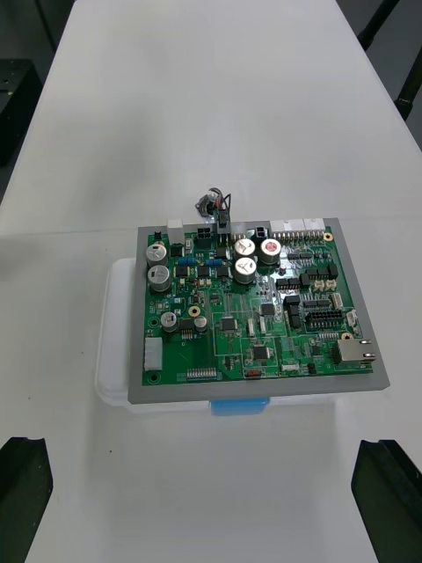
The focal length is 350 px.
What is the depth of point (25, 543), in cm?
8.2
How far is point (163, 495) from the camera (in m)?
0.34
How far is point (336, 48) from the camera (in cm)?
78.6
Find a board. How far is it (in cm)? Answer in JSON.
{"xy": [258, 329], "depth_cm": 27.3}
